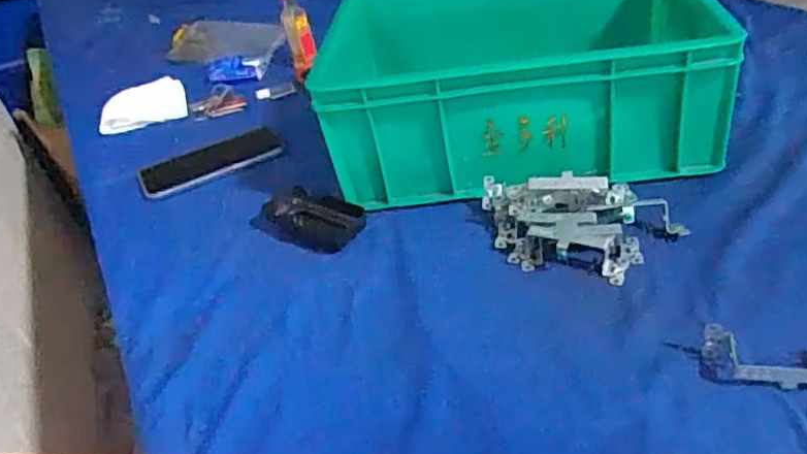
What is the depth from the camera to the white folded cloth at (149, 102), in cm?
89.3
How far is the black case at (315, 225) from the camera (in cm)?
64.5
